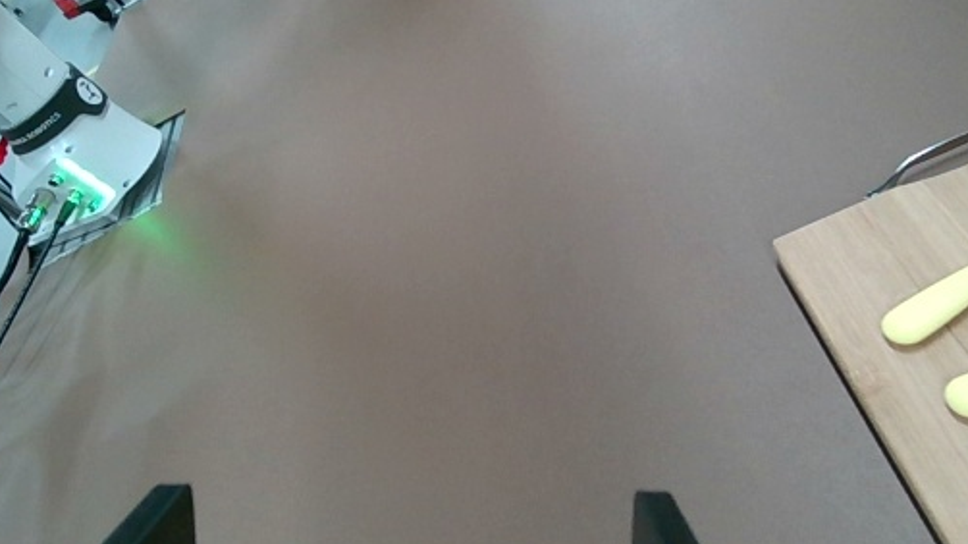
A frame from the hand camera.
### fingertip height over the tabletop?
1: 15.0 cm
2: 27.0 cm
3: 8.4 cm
2

